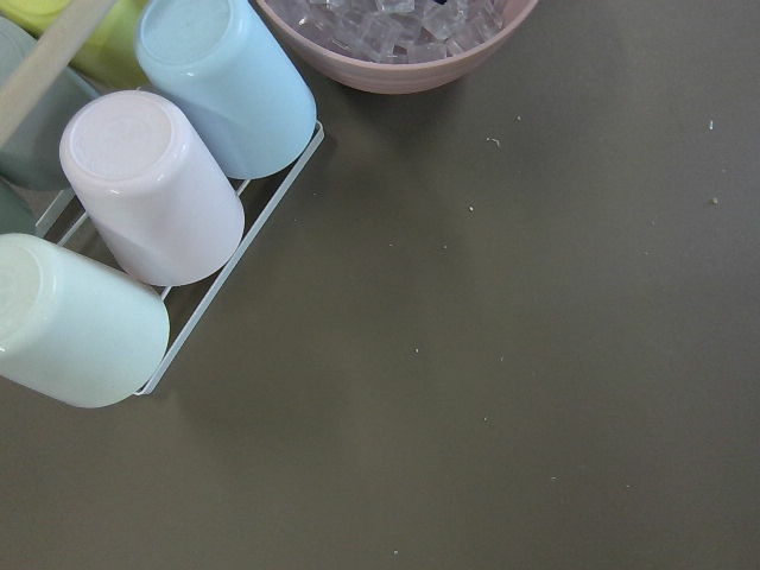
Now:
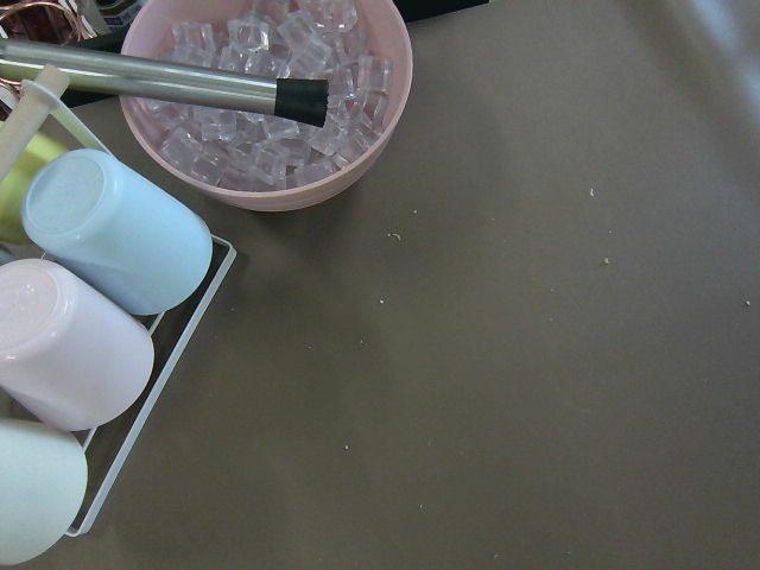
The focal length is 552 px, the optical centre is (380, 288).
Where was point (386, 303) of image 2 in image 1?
[475, 211]
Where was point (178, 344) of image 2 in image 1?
[258, 220]
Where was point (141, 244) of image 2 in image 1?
[256, 95]
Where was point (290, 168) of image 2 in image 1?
[398, 48]
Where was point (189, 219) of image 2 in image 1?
[300, 80]
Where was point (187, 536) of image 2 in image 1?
[247, 411]
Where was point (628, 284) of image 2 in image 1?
[734, 228]
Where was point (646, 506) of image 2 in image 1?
[712, 454]
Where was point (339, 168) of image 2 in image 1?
[451, 54]
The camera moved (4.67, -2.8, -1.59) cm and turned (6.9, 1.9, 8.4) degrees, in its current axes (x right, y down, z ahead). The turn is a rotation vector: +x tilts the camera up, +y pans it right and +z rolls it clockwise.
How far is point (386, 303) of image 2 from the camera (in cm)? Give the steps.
Match in image 1: (475, 211)
Lens distortion: small
Corrected for the turn = (475, 211) rotated by (-6.9, -1.9, -8.4) degrees = (448, 266)
Parallax in x = 448 - 386 = 62 px
Pixels from centre = 448 - 380 = 68 px
Depth = (focal length * move right - pixels from centre * move ahead) / parallax = (552 * 4.67 - 68 * (-1.59)) / 62 = (2577.84 - (-108.12)) / 62 = 2685.96 / 62 = 43.3 cm
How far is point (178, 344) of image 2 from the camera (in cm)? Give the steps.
Match in image 1: (258, 220)
Lens distortion: small
Corrected for the turn = (258, 220) rotated by (-6.9, -1.9, -8.4) degrees = (236, 306)
Parallax in x = 236 - 178 = 58 px
Pixels from centre = 236 - 380 = -144 px
Depth = (focal length * move right - pixels from centre * move ahead) / parallax = (552 * 4.67 - (-144) * (-1.59)) / 58 = (2577.84 - 228.96) / 58 = 2348.88 / 58 = 40.5 cm
